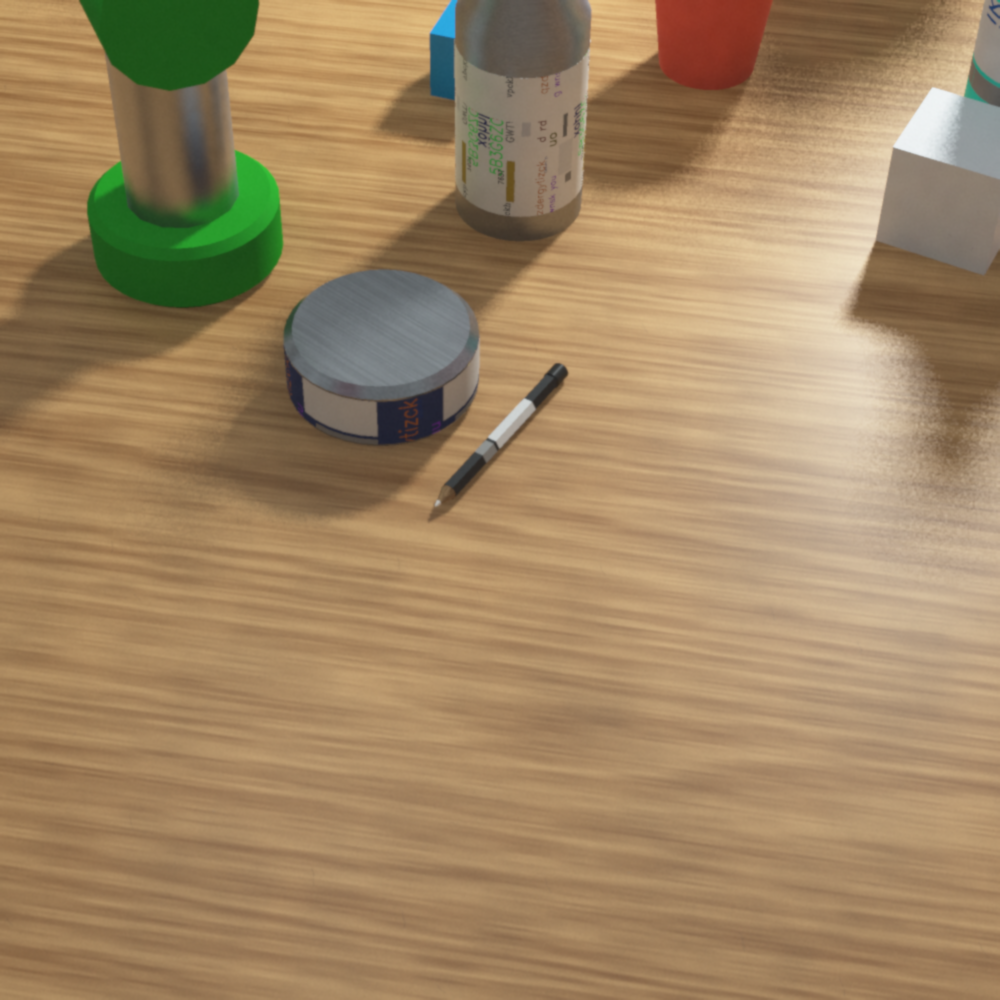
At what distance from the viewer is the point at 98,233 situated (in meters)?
0.901

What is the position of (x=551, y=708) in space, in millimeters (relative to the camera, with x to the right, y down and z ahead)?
(20, 80, 754)

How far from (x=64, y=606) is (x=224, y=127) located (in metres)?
0.234

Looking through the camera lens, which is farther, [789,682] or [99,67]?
[99,67]

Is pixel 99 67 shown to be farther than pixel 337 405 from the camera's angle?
Yes

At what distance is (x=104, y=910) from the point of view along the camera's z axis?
2.260 ft

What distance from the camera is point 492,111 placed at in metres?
0.901

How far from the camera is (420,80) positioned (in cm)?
104.5

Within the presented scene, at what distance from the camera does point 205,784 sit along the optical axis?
727mm

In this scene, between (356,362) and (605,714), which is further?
(356,362)

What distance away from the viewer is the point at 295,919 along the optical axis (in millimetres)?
687

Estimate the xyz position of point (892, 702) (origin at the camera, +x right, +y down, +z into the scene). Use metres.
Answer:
(0.151, 0.078, 0.758)

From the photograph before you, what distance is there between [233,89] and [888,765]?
0.520m

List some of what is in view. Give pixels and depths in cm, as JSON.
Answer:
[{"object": "can", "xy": [382, 357], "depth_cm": 83.9}]

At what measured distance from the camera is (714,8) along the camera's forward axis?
39.34 inches

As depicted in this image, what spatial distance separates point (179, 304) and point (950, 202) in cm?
36.1

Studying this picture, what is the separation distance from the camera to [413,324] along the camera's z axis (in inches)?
33.64

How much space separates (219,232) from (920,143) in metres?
0.327
